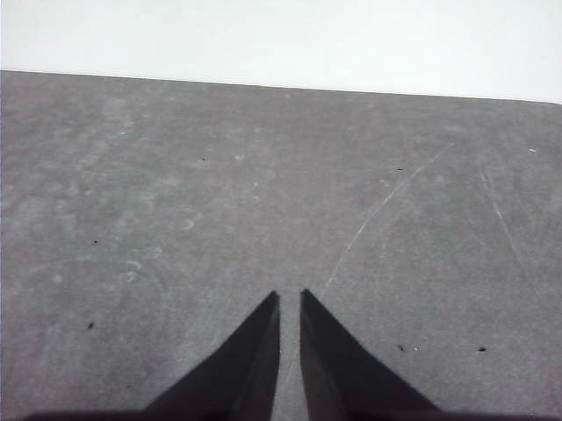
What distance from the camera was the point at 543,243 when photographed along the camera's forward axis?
0.355m

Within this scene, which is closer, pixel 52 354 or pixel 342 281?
pixel 52 354

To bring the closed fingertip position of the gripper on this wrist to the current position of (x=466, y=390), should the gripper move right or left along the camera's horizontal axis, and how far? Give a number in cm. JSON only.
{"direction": "right", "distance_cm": 10.2}

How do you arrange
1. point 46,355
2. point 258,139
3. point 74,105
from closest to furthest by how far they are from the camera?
point 46,355
point 258,139
point 74,105

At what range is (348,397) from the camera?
0.227ft

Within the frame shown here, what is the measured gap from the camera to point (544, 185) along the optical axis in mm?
450

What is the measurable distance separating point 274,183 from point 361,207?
0.306 feet

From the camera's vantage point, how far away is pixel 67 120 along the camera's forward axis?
0.510 meters

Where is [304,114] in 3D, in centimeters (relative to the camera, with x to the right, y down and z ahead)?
(2.4, -14.2, 59.1)

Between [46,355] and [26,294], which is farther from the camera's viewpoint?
[26,294]

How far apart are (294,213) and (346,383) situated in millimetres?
297

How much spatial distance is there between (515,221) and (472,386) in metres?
0.209

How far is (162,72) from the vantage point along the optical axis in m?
0.674

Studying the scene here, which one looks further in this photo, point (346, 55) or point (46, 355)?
point (346, 55)

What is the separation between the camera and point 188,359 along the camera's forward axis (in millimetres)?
235

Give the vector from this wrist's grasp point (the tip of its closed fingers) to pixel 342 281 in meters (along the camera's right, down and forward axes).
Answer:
(0.040, 0.025, 0.174)

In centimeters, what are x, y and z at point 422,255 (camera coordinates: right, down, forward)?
(11.2, 3.8, 33.0)

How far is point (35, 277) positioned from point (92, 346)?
8.1 centimetres

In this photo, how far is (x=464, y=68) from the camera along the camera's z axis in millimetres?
669

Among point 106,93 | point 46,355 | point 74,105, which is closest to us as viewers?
point 46,355

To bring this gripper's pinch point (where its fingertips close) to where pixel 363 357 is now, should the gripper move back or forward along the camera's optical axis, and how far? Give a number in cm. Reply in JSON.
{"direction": "back", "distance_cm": 4.1}

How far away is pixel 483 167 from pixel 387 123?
156mm

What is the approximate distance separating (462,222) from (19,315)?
0.361 m

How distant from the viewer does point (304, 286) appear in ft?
0.955

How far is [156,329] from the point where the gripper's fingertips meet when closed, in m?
0.160

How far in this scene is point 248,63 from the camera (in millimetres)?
665

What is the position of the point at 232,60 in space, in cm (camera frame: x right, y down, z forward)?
(-9.3, -25.0, 66.2)
